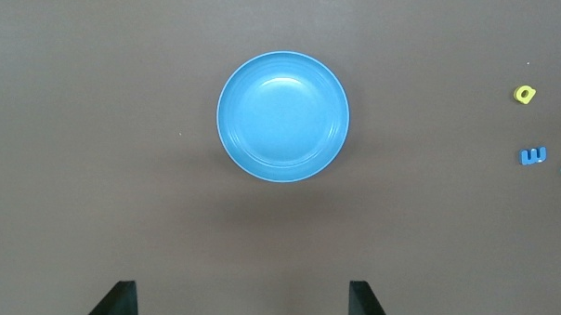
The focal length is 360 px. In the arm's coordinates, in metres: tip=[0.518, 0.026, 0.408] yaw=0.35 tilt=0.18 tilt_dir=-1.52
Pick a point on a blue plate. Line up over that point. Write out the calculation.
Blue plate: pixel (282, 116)
Spot straight below the gripper: (273, 124)
Offset right in the picture ≈ 0.014 m
Offset up in the picture ≈ 0.013 m
Picture right, in the arm's axes = (cos(yaw), sin(yaw)) = (cos(0.35), sin(0.35)) = (0.939, 0.343)
Picture up, in the arm's axes = (-sin(yaw), cos(yaw)) = (-0.343, 0.939)
Move = offset right × picture right + offset up × picture up = 0.014 × (0.939, 0.343) + 0.013 × (-0.343, 0.939) = (0.009, 0.017) m
Goal = tip + move = (0.518, 0.026) + (0.009, 0.017) = (0.527, 0.043) m
Length of the move = √(0.009² + 0.017²) = 0.019 m
Lined up before moving (within 0.02 m)? 0.019 < 0.02, so yes
